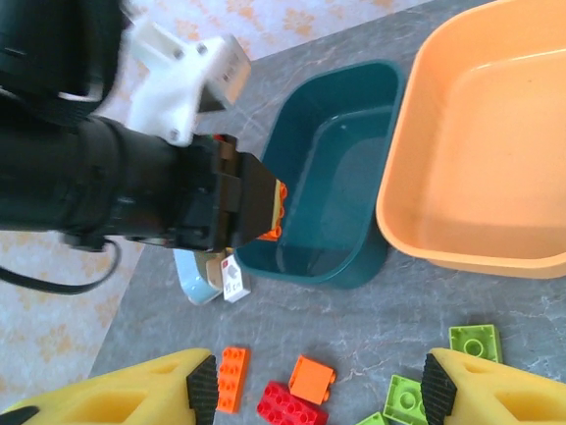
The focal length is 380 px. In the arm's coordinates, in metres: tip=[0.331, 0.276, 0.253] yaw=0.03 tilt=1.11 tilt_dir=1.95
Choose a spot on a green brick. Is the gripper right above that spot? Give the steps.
Green brick: at (478, 341)
Going straight down, the gripper lands at: (517, 422)
Offset right in the picture ≈ -0.009 m
Offset up in the picture ≈ 0.051 m
Picture right, in the arm's axes = (cos(yaw), sin(yaw)) = (cos(0.03), sin(0.03)) = (1.000, 0.030)
Picture up, in the arm's axes = (-sin(yaw), cos(yaw)) = (-0.030, 1.000)
Move = offset right × picture right + offset up × picture up = -0.009 × (1.000, 0.030) + 0.051 × (-0.030, 1.000) = (-0.011, 0.051) m
Goal = tip + move = (0.331, 0.276) + (-0.011, 0.051) = (0.320, 0.327) m
Length of the move = √((-0.011)² + 0.051²) = 0.052 m
Lined up (within 0.02 m)? 0.052 ≥ 0.02, so no
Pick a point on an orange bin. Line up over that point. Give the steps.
Orange bin: at (504, 182)
Going straight down, the gripper lands at: (517, 422)
Offset right in the picture ≈ 0.038 m, after correcting for the viewing angle (in raw pixels, the point is left of the landing spot)
Offset up in the picture ≈ 0.183 m
Picture right, in the arm's axes = (cos(yaw), sin(yaw)) = (cos(0.03), sin(0.03)) = (1.000, 0.030)
Picture up, in the arm's axes = (-sin(yaw), cos(yaw)) = (-0.030, 1.000)
Move = offset right × picture right + offset up × picture up = 0.038 × (1.000, 0.030) + 0.183 × (-0.030, 1.000) = (0.033, 0.184) m
Goal = tip + move = (0.331, 0.276) + (0.033, 0.184) = (0.364, 0.460) m
Length of the move = √(0.033² + 0.184²) = 0.187 m
Lined up before moving (within 0.02 m)? 0.187 ≥ 0.02, so no
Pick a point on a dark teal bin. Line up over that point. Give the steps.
Dark teal bin: at (328, 146)
Going straight down, the gripper lands at: (517, 422)
Offset right in the picture ≈ -0.139 m
Offset up in the picture ≈ 0.312 m
Picture right, in the arm's axes = (cos(yaw), sin(yaw)) = (cos(0.03), sin(0.03)) = (1.000, 0.030)
Picture up, in the arm's axes = (-sin(yaw), cos(yaw)) = (-0.030, 1.000)
Move = offset right × picture right + offset up × picture up = -0.139 × (1.000, 0.030) + 0.312 × (-0.030, 1.000) = (-0.148, 0.308) m
Goal = tip + move = (0.331, 0.276) + (-0.148, 0.308) = (0.183, 0.584) m
Length of the move = √((-0.148)² + 0.308²) = 0.342 m
Lined up before moving (within 0.02 m)? 0.342 ≥ 0.02, so no
